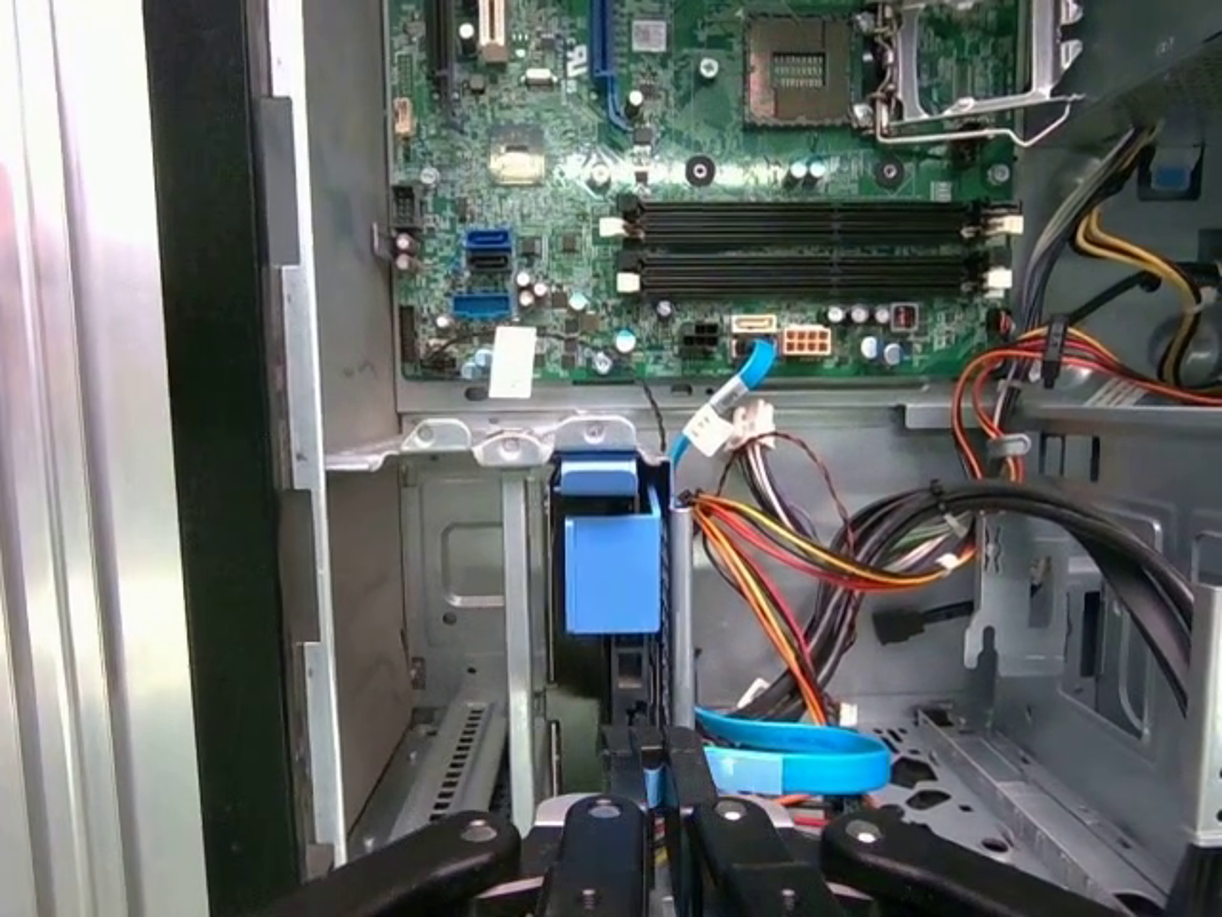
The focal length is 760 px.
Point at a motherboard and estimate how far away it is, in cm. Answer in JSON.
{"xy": [652, 182], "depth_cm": 29.3}
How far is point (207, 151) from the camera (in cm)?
14.0
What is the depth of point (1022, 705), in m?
0.300
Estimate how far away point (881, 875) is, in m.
0.100
